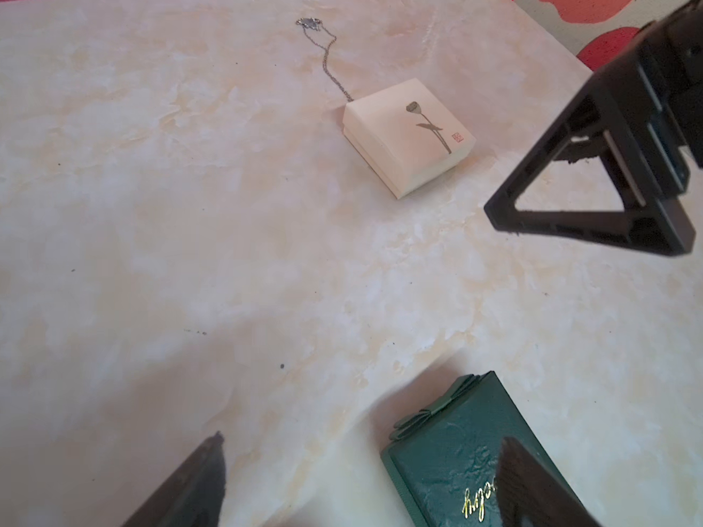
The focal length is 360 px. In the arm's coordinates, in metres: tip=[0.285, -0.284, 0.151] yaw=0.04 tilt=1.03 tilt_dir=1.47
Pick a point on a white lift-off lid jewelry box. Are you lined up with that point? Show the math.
White lift-off lid jewelry box: pixel (406, 136)
Where the gripper would land if it went straight down: (311, 467)
Gap right in the image ≈ 0.063 m
Gap up in the image ≈ 0.233 m
Image right, in the arm's axes = (cos(yaw), sin(yaw)) = (cos(0.04), sin(0.04)) = (0.999, 0.040)
Image up, in the arm's axes = (-sin(yaw), cos(yaw)) = (-0.040, 0.999)
Move = gap right × image right + gap up × image up = 0.063 × (0.999, 0.040) + 0.233 × (-0.040, 0.999) = (0.054, 0.235) m
New position = tip + move = (0.285, -0.284) + (0.054, 0.235) = (0.339, -0.049) m
Distance to move = √(0.054² + 0.235²) = 0.241 m
Lined up (within 0.02 m)? 0.241 ≥ 0.02, so no
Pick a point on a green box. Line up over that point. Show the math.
Green box: pixel (462, 483)
Where the gripper would land if it went straight down: (311, 467)
Gap right in the image ≈ 0.078 m
Gap up in the image ≈ -0.008 m
Image right, in the arm's axes = (cos(yaw), sin(yaw)) = (cos(0.04), sin(0.04)) = (0.999, 0.040)
Image up, in the arm's axes = (-sin(yaw), cos(yaw)) = (-0.040, 0.999)
Move = gap right × image right + gap up × image up = 0.078 × (0.999, 0.040) + (-0.008) × (-0.040, 0.999) = (0.078, -0.005) m
New position = tip + move = (0.285, -0.284) + (0.078, -0.005) = (0.363, -0.289) m
Distance to move = √(0.078² + (-0.005)²) = 0.078 m
Lined up already (within 0.02 m)? 0.078 ≥ 0.02, so no
